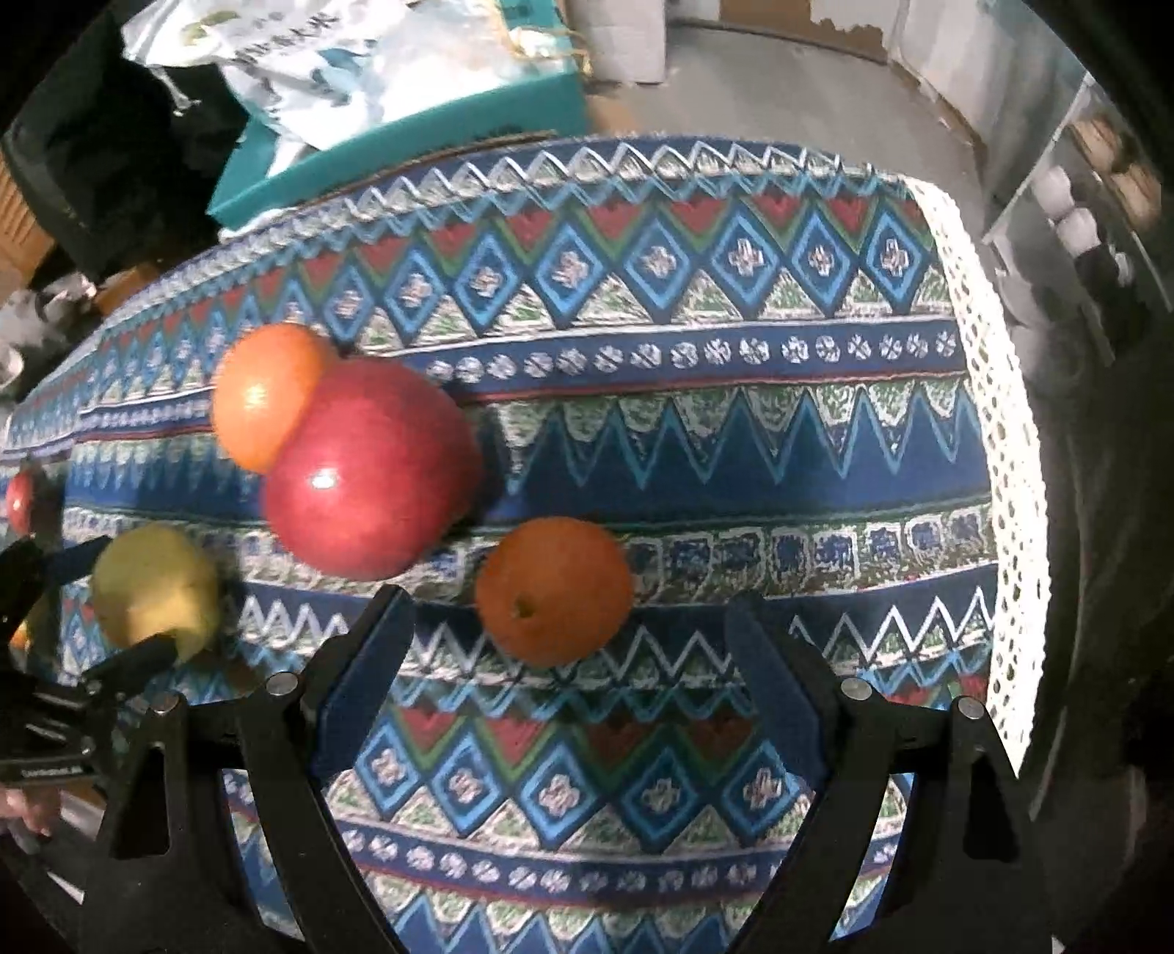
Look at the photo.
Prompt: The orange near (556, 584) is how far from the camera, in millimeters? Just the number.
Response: 116

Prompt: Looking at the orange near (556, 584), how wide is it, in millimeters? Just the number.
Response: 45

